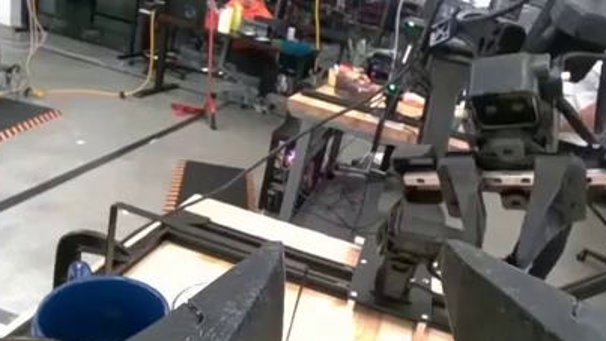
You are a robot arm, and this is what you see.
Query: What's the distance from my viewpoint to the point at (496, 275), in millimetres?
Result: Roughly 83 mm from the viewpoint.
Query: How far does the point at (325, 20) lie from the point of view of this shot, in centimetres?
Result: Maybe 479.9 cm.
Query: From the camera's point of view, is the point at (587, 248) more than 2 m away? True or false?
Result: True
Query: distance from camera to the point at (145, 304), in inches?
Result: About 18.2 in.
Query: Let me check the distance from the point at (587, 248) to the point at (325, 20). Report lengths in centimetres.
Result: roughly 307.6 cm
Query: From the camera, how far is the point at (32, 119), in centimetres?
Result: The depth is 368.6 cm.
